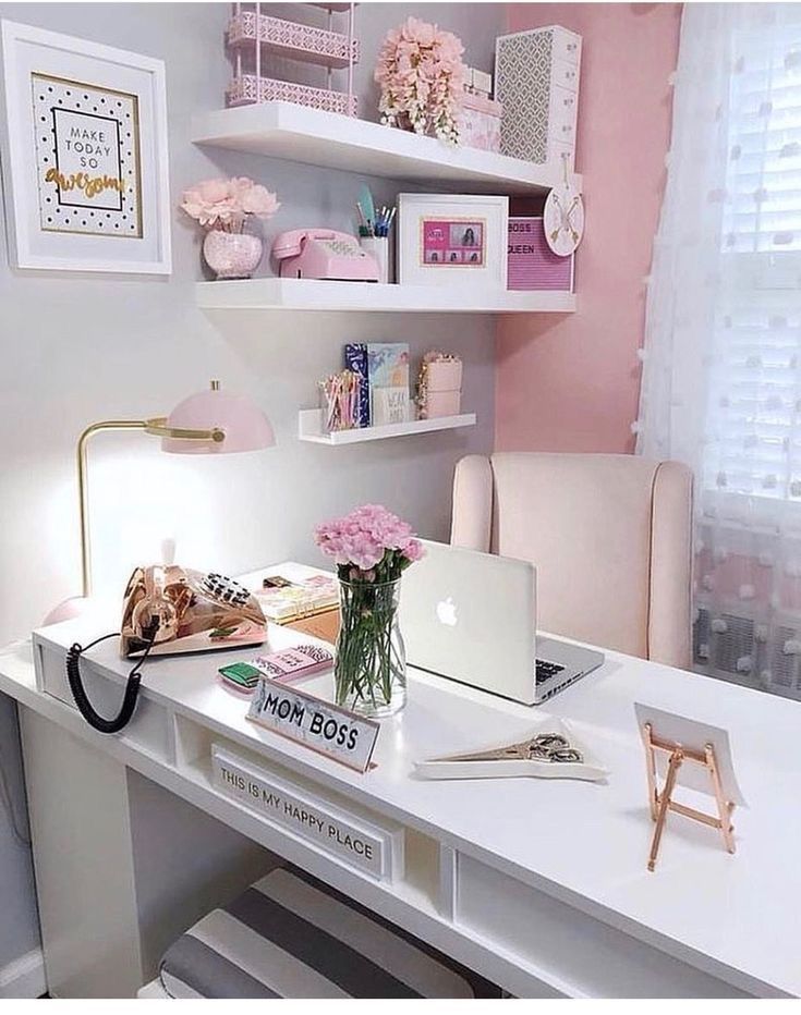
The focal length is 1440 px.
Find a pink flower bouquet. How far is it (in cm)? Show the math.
Position in the image: (371, 607)
Endpoints: (368, 504), (373, 716)
Span in the image = √((373 − 368)² + (716 − 504)²) = 212 px
Physical span ≈ 29.7 cm
Distance = focal length × physical span / span in the image = 1440 × 29.7 / 212 = 201.7 cm
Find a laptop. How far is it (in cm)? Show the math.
Position in the image: (485, 625)
Endpoints: (407, 573), (572, 682)
Span in the image = √((572 − 407)² + (682 − 573)²) = 198 px
Physical span ≈ 29.6 cm
Distance = focal length × physical span / span in the image = 1440 × 29.6 / 198 = 215.3 cm
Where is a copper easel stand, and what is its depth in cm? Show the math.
Position in the image: (669, 785)
Endpoints: (648, 722), (729, 852)
Span in the image = √((729 − 648)² + (852 − 722)²) = 153 px
Physical span ≈ 18.5 cm
Distance = focal length × physical span / span in the image = 1440 × 18.5 / 153 = 174.1 cm
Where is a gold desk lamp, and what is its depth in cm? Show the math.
Position in the image: (177, 437)
Endpoints: (44, 622), (242, 395)
Span in the image = √((242 − 44)² + (622 − 395)²) = 301 px
Physical span ≈ 48.3 cm
Distance = focal length × physical span / span in the image = 1440 × 48.3 / 301 = 231.1 cm
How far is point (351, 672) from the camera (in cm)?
204.3
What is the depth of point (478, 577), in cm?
212.1
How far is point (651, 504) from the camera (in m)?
2.673
